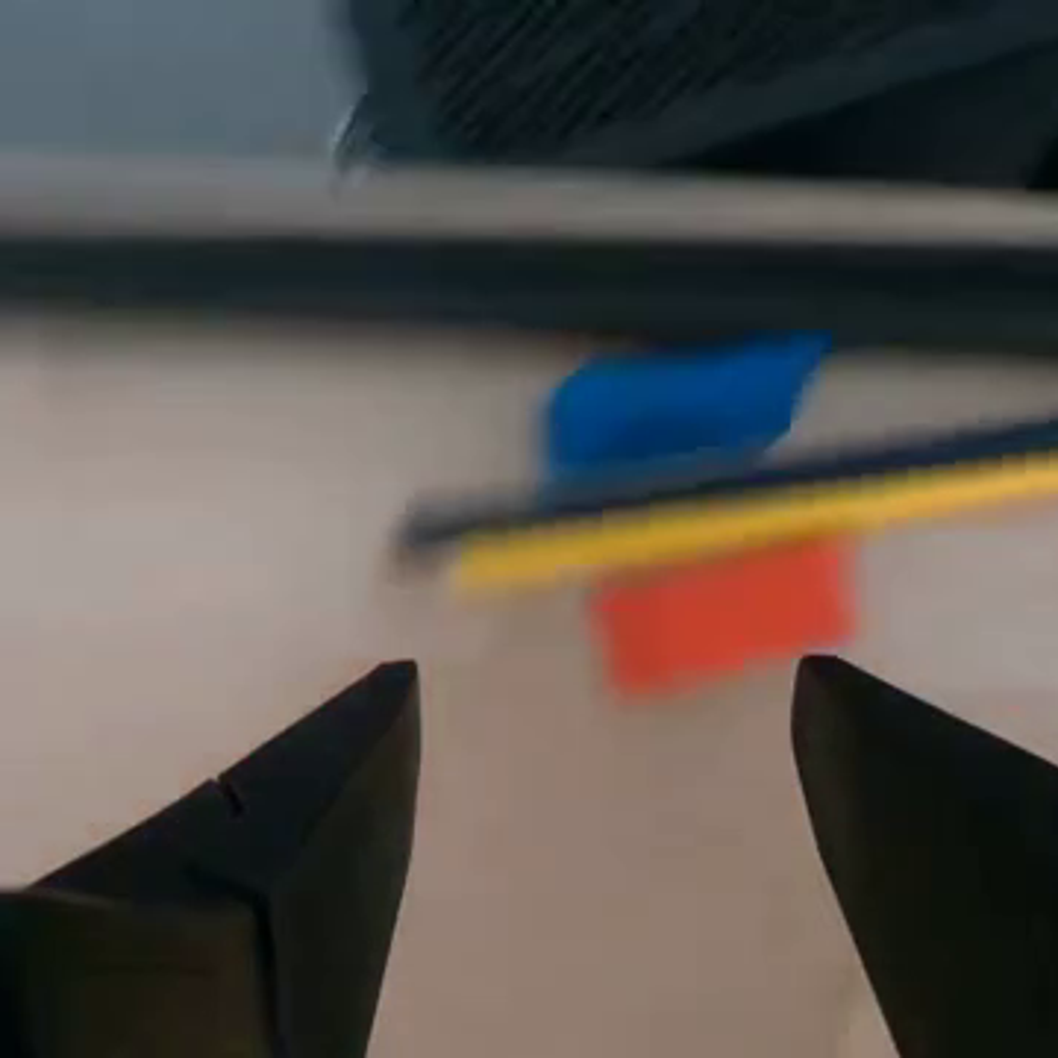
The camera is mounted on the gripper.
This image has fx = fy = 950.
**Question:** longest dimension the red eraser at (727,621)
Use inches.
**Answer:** Around 2.0 in.

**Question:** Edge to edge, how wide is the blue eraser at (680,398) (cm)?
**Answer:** Around 2.2 cm.

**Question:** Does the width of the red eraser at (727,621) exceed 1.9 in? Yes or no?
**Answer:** No.

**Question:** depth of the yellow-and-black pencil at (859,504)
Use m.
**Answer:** Around 0.179 m.

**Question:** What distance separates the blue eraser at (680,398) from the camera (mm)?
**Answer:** Around 170 mm.

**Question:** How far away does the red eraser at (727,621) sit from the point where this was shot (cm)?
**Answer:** Around 18.3 cm.

